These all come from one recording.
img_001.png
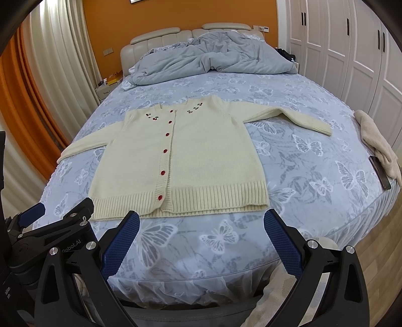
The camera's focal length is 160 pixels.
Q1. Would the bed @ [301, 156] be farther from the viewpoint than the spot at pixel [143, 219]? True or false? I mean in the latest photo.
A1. true

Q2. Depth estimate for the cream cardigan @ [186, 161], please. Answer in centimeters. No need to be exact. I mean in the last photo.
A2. 42

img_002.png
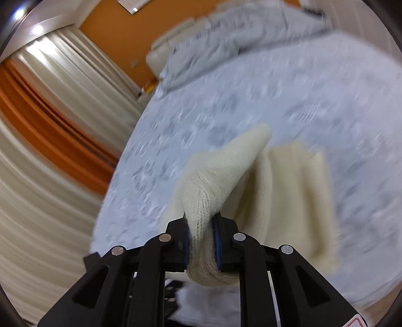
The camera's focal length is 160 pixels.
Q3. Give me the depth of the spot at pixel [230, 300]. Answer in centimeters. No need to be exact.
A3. 20

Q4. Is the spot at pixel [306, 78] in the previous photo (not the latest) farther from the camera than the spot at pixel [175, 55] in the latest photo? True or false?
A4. false

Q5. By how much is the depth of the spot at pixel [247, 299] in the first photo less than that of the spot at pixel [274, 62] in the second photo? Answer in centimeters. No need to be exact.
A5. 27

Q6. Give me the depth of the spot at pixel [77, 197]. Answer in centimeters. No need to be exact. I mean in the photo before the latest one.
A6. 39

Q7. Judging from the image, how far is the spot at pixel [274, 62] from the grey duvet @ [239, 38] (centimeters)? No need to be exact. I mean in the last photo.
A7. 39

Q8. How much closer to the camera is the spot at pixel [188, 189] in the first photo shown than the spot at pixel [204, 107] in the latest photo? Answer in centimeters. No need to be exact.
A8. 24

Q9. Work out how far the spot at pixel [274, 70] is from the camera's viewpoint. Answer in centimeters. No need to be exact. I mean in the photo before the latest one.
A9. 97

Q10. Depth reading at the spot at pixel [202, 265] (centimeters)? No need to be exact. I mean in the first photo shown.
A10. 26

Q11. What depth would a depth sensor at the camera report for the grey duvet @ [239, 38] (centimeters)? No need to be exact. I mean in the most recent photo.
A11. 70

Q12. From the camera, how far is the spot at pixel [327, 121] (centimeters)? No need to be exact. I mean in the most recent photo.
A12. 26

